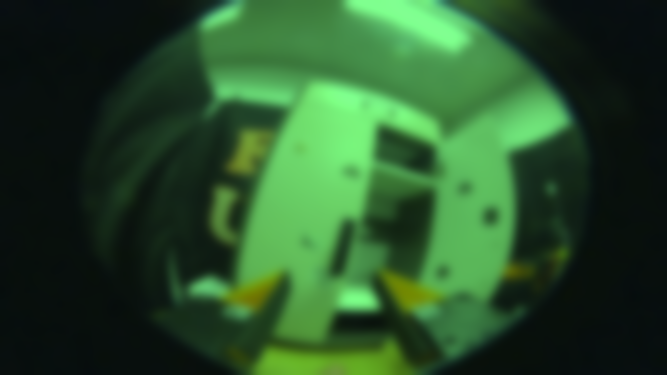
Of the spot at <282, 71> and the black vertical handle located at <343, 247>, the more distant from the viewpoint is the spot at <282, 71>.
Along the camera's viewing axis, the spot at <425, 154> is 57.5 centimeters out.
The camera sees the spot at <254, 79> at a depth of 127.8 centimeters.
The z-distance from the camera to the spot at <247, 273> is 31.2 centimeters.
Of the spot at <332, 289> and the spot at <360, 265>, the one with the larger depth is the spot at <360, 265>.
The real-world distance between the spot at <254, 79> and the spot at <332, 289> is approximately 203.2 centimeters.
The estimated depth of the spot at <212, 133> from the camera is 77.7 centimeters.
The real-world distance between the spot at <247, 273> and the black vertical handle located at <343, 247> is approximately 24.2 centimeters.
